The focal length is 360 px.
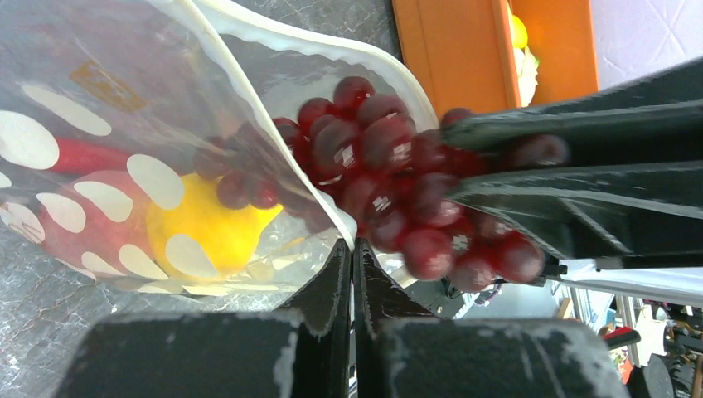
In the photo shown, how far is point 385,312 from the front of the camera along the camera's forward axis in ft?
0.250

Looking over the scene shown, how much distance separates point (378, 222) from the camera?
137 mm

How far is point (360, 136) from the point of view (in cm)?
13.6

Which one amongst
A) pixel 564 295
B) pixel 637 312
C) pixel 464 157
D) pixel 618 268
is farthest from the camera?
pixel 637 312

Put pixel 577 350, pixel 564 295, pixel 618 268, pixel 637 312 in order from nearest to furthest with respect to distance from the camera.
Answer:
1. pixel 577 350
2. pixel 618 268
3. pixel 564 295
4. pixel 637 312

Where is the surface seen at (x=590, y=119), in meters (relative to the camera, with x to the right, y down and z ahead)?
(0.074, -0.025, 0.112)

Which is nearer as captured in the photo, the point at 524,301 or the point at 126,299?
the point at 126,299

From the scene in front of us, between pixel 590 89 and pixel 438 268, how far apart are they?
1.810 feet

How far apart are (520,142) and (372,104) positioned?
0.056 meters

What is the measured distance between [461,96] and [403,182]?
1.086 feet

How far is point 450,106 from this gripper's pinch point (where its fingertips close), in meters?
0.343

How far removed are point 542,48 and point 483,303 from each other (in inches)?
17.09

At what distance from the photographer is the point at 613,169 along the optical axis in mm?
109

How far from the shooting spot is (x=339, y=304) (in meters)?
0.082

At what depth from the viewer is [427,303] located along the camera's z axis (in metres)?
0.526

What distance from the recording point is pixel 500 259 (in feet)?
0.484

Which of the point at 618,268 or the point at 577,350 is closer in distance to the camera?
the point at 577,350

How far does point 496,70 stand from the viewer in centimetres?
37.7

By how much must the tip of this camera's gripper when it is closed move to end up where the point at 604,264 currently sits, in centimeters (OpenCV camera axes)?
(11.2, 1.0, 0.9)

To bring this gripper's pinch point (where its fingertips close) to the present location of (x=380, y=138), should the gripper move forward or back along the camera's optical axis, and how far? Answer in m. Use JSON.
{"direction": "back", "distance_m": 0.020}

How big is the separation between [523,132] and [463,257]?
5.7cm

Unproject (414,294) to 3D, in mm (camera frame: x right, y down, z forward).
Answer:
(82, 134, 508)

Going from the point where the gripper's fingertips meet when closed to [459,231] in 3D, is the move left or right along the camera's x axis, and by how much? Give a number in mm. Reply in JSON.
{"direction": "right", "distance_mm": 43}

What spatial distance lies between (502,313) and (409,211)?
0.631m

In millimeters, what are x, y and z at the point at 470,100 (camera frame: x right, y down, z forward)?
(132, -116, 416)

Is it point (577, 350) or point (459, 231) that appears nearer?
point (577, 350)

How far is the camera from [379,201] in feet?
0.441
